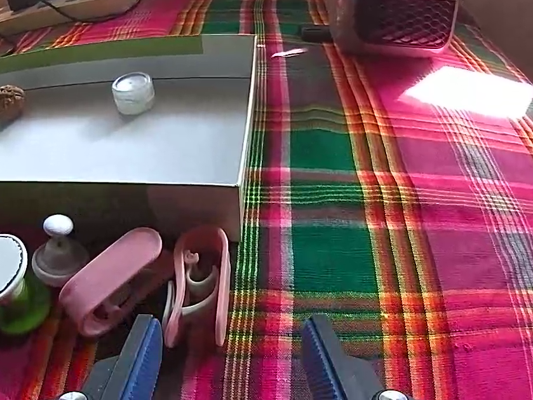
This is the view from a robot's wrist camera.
Operator: Leave the rightmost of the two items and take the other. Which one gets taken, the pink clip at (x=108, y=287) or the walnut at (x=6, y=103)?
Robot: the walnut
Operator: Measuring in pixels up from the bottom edge of the photo, is the pink clip at a lesser height than the walnut?
Robot: yes
Operator: Would a depth camera at this viewpoint give the pink clip a lesser depth reading than the walnut?
Robot: yes
Operator: Would 'it's to the right of the walnut' be a correct hint for locating the pink clip in this photo?
Robot: yes
Operator: Calling sorted(objects, key=lambda o: o.y) on pixel coordinates with y pointing down, which is first, the pink clip or the walnut?
Robot: the walnut
Operator: Suppose a fan blew on the box at (x=168, y=170) from the side that faces the centre of the picture. Which way would it get pushed, right or left?
Robot: left
